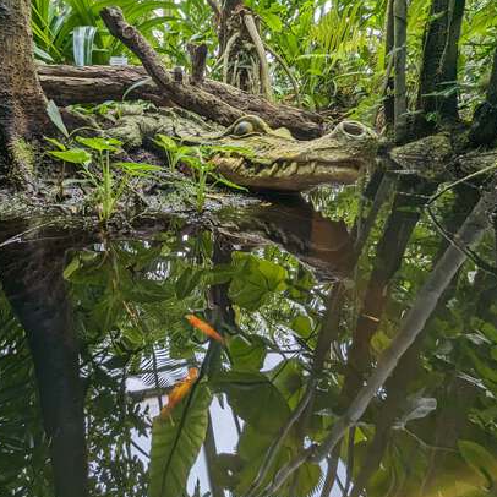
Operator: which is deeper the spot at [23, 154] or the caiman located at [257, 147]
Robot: the caiman located at [257, 147]
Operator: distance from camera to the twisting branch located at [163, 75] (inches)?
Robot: 97.8 in
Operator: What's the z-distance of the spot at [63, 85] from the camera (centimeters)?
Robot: 247.5 cm
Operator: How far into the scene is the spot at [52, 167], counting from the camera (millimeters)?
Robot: 2004 mm
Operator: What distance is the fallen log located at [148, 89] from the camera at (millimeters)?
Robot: 2760 mm
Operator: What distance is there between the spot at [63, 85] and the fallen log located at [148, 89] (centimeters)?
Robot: 50.6 cm
